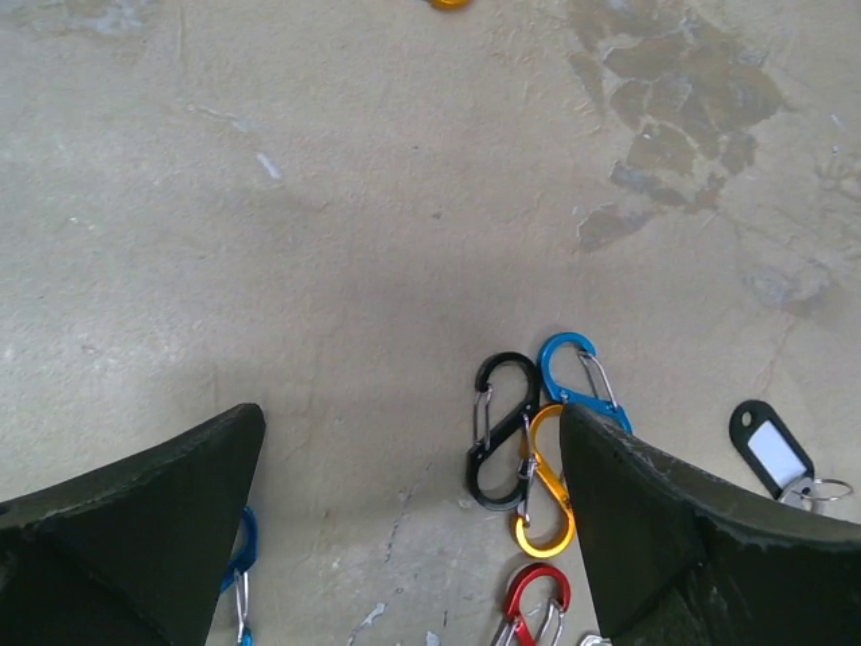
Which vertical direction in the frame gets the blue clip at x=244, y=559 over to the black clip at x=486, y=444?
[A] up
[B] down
A

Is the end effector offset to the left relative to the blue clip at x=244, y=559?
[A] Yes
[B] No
B

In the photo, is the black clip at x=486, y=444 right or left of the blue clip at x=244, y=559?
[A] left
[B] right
B

